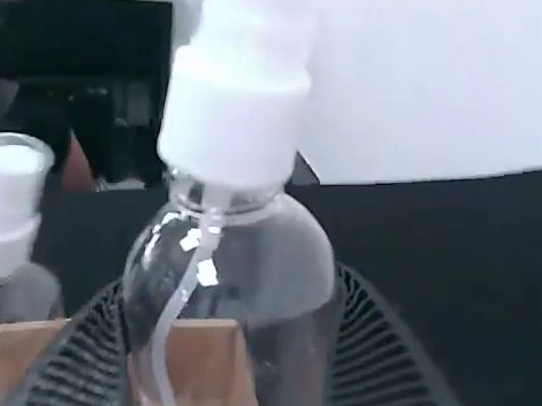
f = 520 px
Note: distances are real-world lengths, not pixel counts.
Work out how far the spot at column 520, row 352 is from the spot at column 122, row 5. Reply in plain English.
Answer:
I get 1788 mm.
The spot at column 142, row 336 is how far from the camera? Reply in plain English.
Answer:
Its depth is about 104 mm.
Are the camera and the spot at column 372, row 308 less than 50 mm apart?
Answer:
nope
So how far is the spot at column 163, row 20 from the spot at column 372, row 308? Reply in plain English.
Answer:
Approximately 1919 mm.
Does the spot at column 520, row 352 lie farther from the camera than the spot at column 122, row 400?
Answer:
yep
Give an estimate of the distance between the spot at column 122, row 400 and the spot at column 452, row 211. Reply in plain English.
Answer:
Somewhere around 348 mm.
